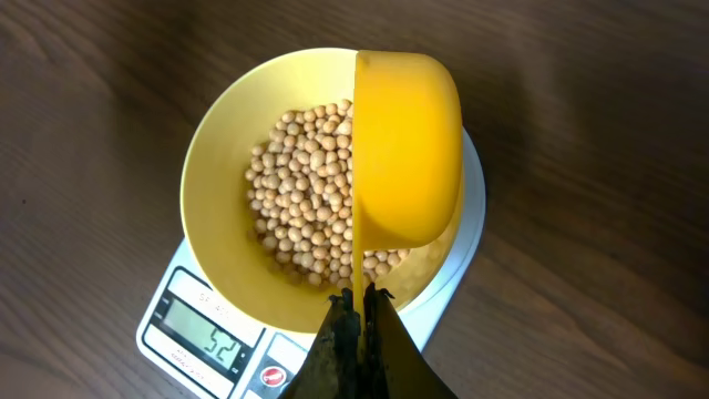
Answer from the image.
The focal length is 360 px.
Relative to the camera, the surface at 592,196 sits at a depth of 20.8 centimetres.
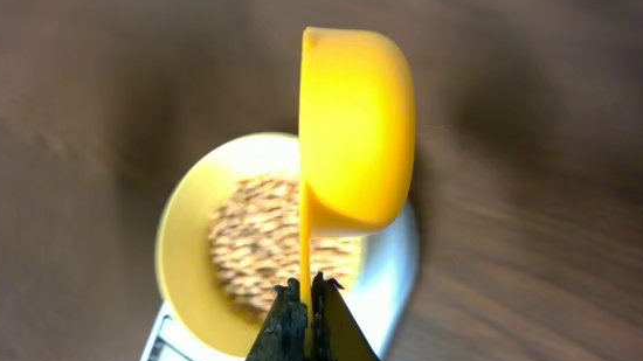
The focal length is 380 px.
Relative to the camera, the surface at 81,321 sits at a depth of 31.8 centimetres.
